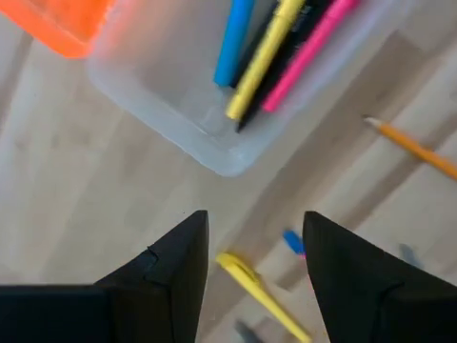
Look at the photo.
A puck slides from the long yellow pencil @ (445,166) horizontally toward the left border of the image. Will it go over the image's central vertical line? yes
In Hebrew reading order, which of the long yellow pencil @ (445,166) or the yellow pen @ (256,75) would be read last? the yellow pen
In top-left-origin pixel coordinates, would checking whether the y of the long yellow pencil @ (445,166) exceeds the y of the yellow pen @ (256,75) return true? yes
